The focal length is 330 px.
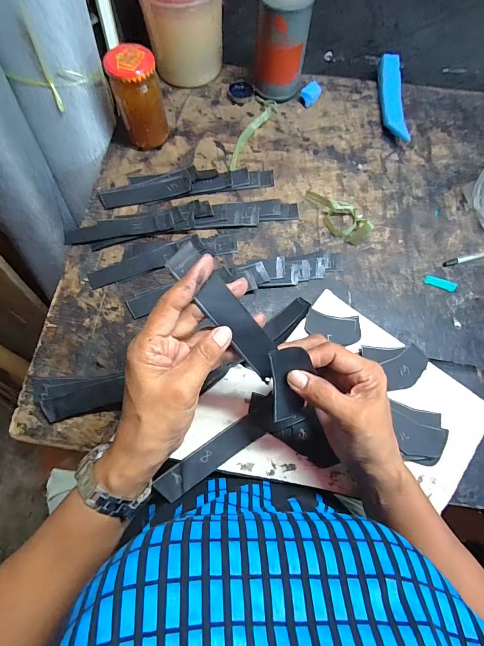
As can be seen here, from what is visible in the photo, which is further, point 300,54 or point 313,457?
point 300,54

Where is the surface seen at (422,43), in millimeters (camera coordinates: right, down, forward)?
(285, -440, 522)

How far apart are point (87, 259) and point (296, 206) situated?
291 mm

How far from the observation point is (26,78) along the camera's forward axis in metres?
0.402

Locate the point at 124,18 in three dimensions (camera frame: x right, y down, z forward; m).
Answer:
(-0.194, -0.502, 0.546)

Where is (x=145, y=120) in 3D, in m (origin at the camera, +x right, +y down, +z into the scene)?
(-0.131, -0.274, 0.448)

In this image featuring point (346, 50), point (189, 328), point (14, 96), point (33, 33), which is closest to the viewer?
point (189, 328)

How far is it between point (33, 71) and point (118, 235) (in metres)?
0.208

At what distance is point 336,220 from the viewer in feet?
1.501

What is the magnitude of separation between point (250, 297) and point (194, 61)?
0.383 m

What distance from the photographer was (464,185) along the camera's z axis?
0.473 m

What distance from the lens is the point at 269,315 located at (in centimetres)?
41.2

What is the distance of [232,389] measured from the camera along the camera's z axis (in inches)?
13.96

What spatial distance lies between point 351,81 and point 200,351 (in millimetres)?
562

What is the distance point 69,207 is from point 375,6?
56.5cm

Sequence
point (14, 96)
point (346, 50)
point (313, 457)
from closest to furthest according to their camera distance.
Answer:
point (313, 457) < point (14, 96) < point (346, 50)

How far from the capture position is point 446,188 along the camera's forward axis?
47.7 centimetres

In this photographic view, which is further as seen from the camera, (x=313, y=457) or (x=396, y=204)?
(x=396, y=204)

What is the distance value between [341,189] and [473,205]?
0.181m

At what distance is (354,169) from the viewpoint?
48.8 cm

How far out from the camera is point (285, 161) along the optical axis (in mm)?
491

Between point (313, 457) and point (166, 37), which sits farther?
point (166, 37)

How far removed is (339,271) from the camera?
16.96 inches
